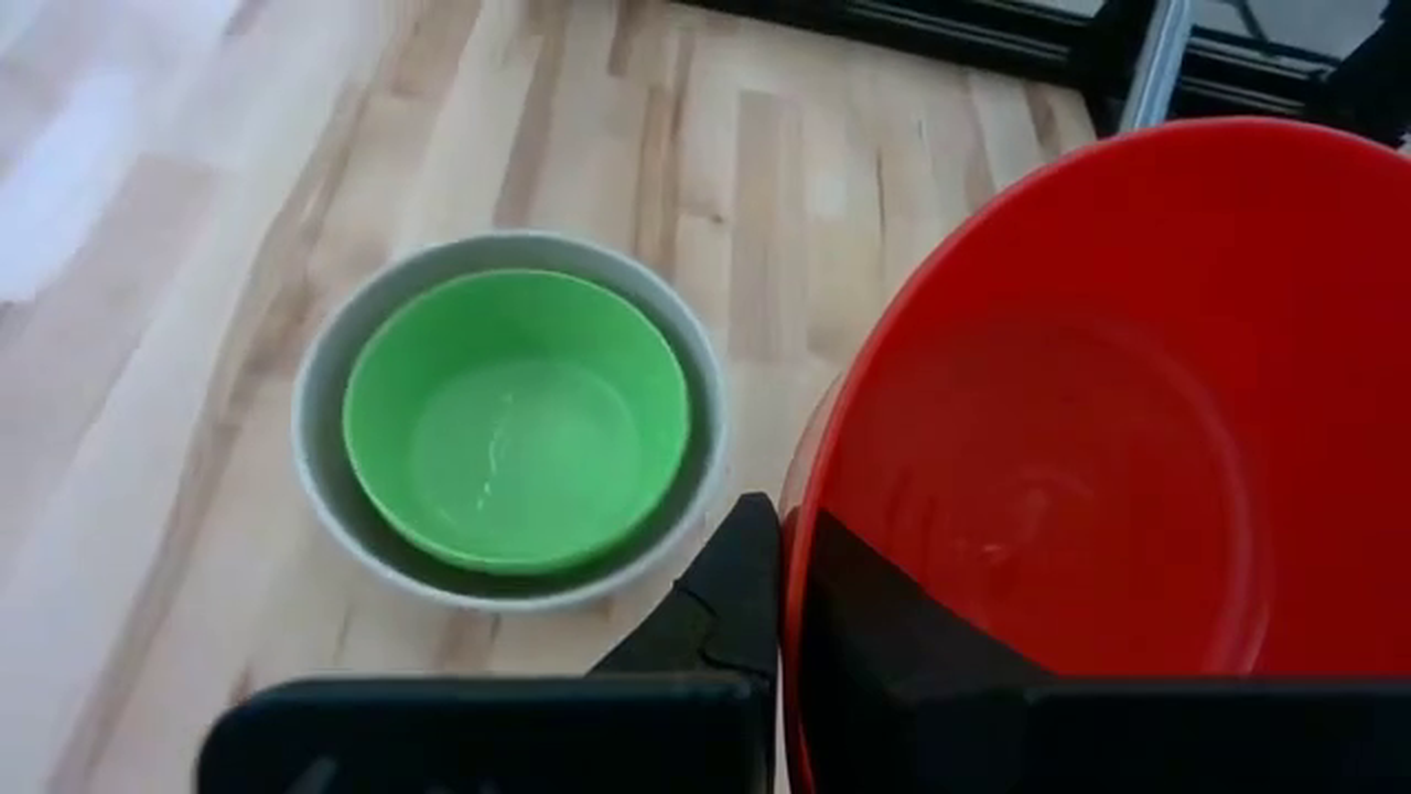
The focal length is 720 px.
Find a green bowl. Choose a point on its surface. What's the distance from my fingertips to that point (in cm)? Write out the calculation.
Where the fingertips would meet: at (777, 530), depth ~ 11.0 cm
Green bowl: at (516, 411), depth ~ 31.4 cm
Forward = object depth - fingertip depth = 31.4 - 11.0 = 20.4 cm
Right of the fingertips ~ -9.5 cm
Down from the fingertips ~ -1.6 cm
Straight-line distance = sqrt(forward**2 + right**2 + down**2) = sqrt(20.4**2 + (-9.5)**2 + (-1.6)**2) = 22.6 cm
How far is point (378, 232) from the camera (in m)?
0.363
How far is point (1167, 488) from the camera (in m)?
0.138
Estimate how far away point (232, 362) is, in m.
0.314
